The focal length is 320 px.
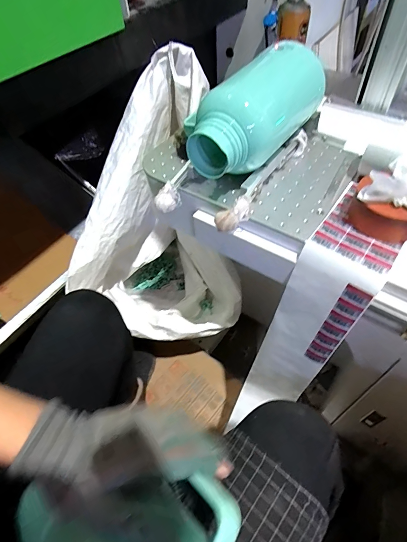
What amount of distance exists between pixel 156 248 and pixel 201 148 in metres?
0.65

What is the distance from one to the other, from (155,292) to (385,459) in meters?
0.80

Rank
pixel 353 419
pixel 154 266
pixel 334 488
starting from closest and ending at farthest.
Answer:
1. pixel 334 488
2. pixel 353 419
3. pixel 154 266

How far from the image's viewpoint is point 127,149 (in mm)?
778

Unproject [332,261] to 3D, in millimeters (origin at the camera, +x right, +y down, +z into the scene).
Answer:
(173, -13, 430)

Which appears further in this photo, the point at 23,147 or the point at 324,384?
the point at 324,384

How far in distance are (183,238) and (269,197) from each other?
476 millimetres

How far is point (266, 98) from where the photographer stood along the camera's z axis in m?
0.47

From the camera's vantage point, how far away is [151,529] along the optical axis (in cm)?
24.0

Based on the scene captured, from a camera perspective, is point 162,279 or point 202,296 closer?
point 202,296

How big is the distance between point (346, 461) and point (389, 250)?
616mm

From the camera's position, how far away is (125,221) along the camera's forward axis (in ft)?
2.72

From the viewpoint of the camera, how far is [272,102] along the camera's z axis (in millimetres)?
479

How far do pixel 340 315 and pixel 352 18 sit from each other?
166.8 cm

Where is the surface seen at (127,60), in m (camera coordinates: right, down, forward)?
(-0.172, -0.479, 0.732)

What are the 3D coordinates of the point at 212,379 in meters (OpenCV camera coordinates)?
(0.024, 0.301, 0.891)

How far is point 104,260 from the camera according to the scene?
0.81 metres

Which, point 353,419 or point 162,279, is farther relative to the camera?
point 162,279

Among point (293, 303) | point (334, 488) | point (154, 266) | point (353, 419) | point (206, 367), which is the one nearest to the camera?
point (334, 488)

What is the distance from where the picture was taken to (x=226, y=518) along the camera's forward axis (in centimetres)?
25.4

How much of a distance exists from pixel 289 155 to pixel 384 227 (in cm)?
20.5

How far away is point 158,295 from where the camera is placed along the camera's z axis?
1117 mm

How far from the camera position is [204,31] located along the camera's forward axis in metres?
1.05
